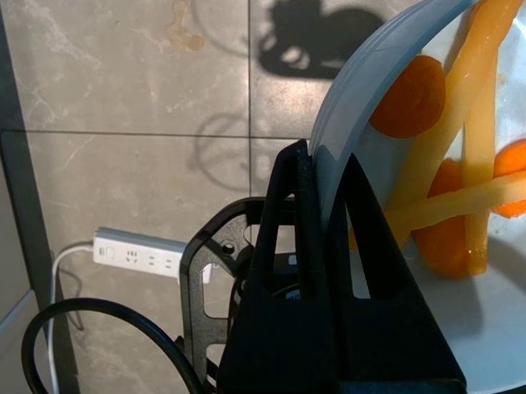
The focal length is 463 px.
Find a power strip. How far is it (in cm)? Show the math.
Location: (139, 252)
Endpoints: (134, 269), (141, 235)
Apparent size = √((141 − 134)² + (269 − 235)²) = 35 px
Actual size ≈ 6.3 cm
Distance = focal length × actual size ÷ apparent size = 463 × 6.3 ÷ 35 = 83.3 cm
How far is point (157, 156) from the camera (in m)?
0.766
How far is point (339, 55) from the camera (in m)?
0.686
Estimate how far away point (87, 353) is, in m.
0.955
